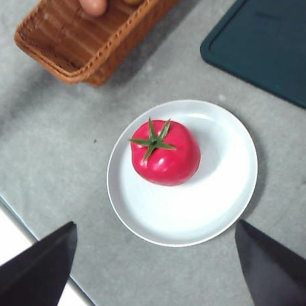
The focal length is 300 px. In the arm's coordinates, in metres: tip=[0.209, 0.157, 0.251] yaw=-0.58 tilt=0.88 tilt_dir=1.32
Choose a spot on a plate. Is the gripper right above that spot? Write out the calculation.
Plate: at (217, 200)
Where the gripper would land: (231, 274)
Offset right in the image ~ -0.007 m
Offset up in the image ~ 0.079 m
Image right, in the arm's axes = (cos(yaw), sin(yaw)) = (cos(-0.58), sin(-0.58)) = (0.836, -0.548)
Image up, in the arm's axes = (-sin(yaw), cos(yaw)) = (0.548, 0.836)
Move = offset right * image right + offset up * image up = -0.007 * (0.836, -0.548) + 0.079 * (0.548, 0.836) = (0.037, 0.070) m
Goal = tip + move = (0.209, 0.157) + (0.037, 0.070) = (0.246, 0.227) m
Length of the move = sqrt(0.037**2 + 0.070**2) = 0.079 m
Lined up (within 0.02 m)? 0.079 >= 0.02, so no
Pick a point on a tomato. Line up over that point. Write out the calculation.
Tomato: at (165, 153)
Where the gripper would land: (231, 274)
Offset right in the image ~ -0.050 m
Offset up in the image ~ 0.119 m
Image right, in the arm's axes = (cos(yaw), sin(yaw)) = (cos(-0.58), sin(-0.58)) = (0.836, -0.548)
Image up, in the arm's axes = (-sin(yaw), cos(yaw)) = (0.548, 0.836)
Move = offset right * image right + offset up * image up = -0.050 * (0.836, -0.548) + 0.119 * (0.548, 0.836) = (0.023, 0.127) m
Goal = tip + move = (0.209, 0.157) + (0.023, 0.127) = (0.232, 0.284) m
Length of the move = sqrt(0.023**2 + 0.127**2) = 0.129 m
Lined up before moving (within 0.02 m)? 0.129 >= 0.02, so no
